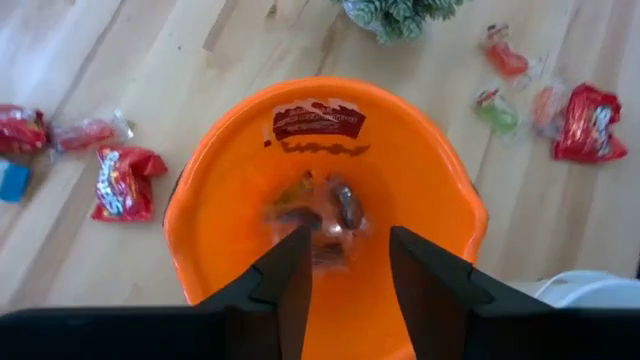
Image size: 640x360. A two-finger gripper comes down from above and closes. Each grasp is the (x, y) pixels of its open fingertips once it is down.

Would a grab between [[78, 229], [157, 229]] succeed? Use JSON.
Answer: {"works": false, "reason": "slips"}

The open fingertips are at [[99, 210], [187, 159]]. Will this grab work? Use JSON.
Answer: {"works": false, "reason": "slips"}

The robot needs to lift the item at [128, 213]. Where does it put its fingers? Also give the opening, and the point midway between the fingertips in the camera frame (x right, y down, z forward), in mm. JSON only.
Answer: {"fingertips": [[93, 178], [172, 184]], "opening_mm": 70, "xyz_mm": [-171, -1, 290]}

